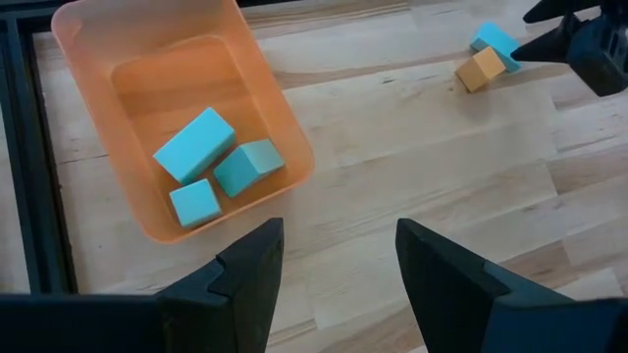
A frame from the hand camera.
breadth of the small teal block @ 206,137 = 34 mm
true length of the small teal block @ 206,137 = 60 mm
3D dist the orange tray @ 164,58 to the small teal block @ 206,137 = 102 mm
